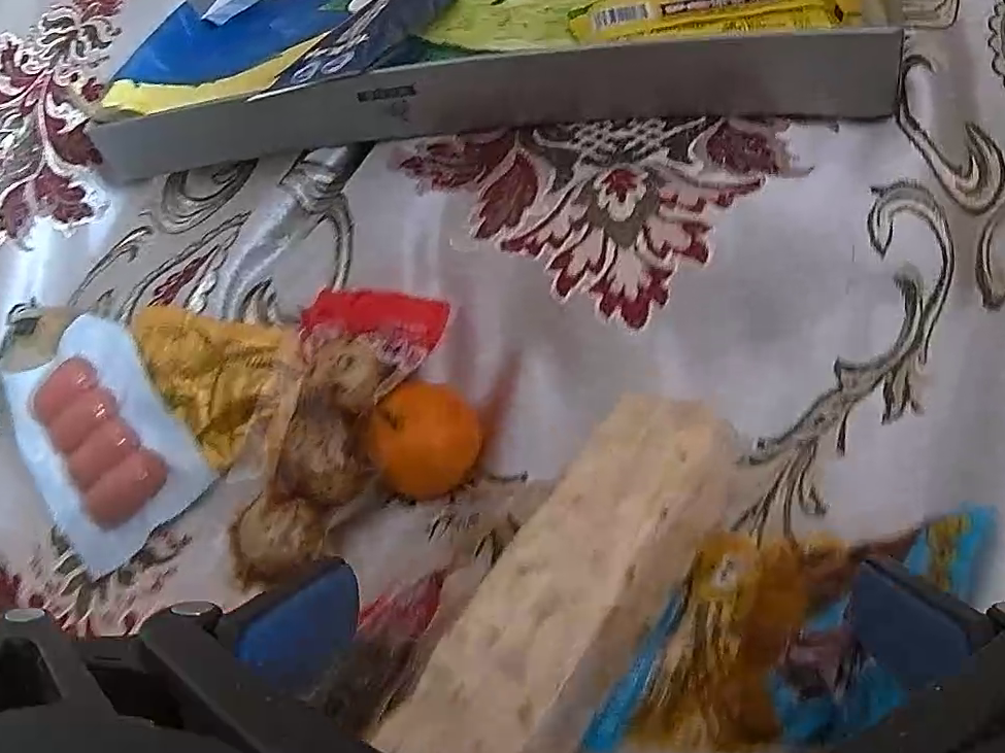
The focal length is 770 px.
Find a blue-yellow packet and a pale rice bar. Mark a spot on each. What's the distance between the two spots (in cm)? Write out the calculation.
Blue-yellow packet: at (760, 626), depth ≈ 17.0 cm
Pale rice bar: at (587, 576), depth ≈ 17.1 cm
Difference in the image plane ≈ 4.2 cm
Depth difference = 17.1 - 17.0 = 0.1 cm
Straight-line distance = √(difference in the image plane² + depth difference²) = √(4.2² + 0.1²) = 4.2 cm
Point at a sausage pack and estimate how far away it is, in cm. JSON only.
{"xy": [95, 445], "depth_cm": 23.4}
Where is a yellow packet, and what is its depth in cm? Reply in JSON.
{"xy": [719, 12], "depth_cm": 27.8}
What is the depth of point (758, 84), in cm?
24.7
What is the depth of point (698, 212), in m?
0.238
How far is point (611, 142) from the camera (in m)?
0.262
